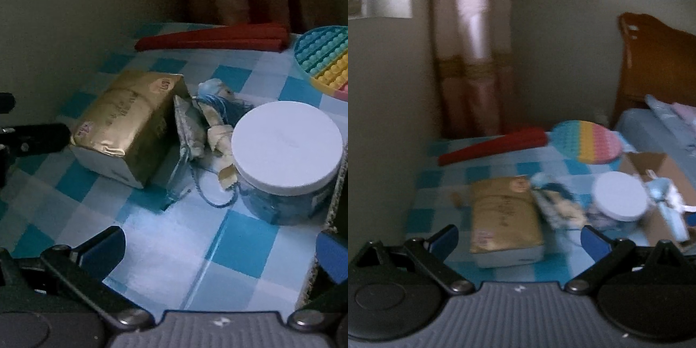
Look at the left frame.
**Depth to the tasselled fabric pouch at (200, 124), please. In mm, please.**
326

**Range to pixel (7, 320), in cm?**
5.8

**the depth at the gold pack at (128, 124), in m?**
0.305

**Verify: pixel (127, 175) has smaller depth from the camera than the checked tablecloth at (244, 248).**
No

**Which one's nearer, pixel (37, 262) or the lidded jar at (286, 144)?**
pixel (37, 262)

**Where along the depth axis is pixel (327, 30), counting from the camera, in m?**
0.408

